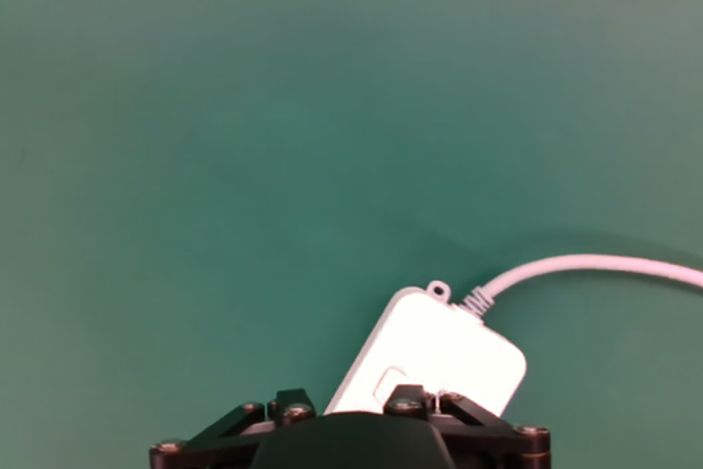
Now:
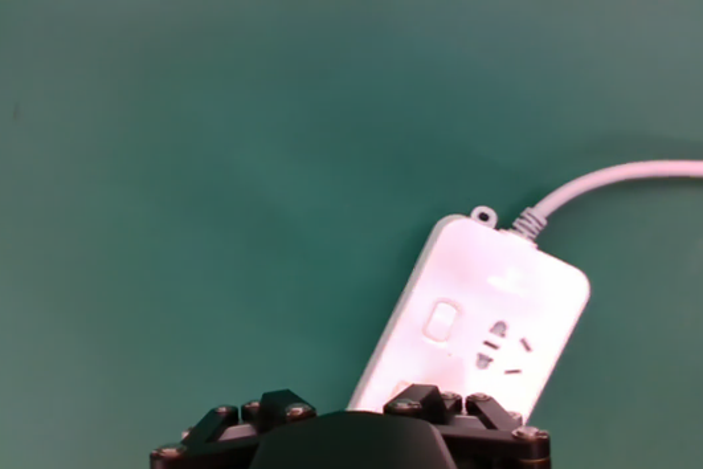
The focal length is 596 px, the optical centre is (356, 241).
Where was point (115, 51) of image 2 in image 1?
[116, 110]
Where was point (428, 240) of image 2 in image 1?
[385, 309]
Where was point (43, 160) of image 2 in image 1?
[37, 203]
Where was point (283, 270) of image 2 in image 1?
[250, 324]
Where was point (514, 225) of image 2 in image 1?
[464, 302]
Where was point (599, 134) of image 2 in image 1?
[547, 225]
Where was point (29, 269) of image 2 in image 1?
[12, 303]
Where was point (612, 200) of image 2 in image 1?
[555, 286]
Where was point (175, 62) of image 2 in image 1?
[170, 126]
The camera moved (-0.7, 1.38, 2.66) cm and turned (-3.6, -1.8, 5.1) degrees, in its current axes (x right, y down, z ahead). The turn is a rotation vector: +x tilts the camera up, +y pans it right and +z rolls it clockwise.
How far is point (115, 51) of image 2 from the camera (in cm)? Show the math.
Match in image 1: (116, 110)
Lens distortion: small
With the camera's turn undone = (116, 110) rotated by (3.6, 1.8, -5.1) degrees = (122, 93)
Shift in y = 93 - 51 = 42 px
Pixels from centre = 93 - 241 = -148 px
Depth = (focal length × move down - pixels from centre × move ahead) / shift = (596 × 1.38 - (-148) × 2.66) / 42 = (822.48 - (-393.68)) / 42 = 1216.16 / 42 = 29.0 cm
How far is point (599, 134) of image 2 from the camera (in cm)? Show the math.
Match in image 1: (547, 225)
Lens distortion: small
With the camera's turn undone = (547, 225) rotated by (3.6, 1.8, -5.1) degrees = (565, 169)
Shift in y = 169 - 134 = 35 px
Pixels from centre = 169 - 241 = -72 px
Depth = (focal length × move down - pixels from centre × move ahead) / shift = (596 × 1.38 - (-72) × 2.66) / 35 = (822.48 - (-191.52)) / 35 = 1014 / 35 = 29.0 cm
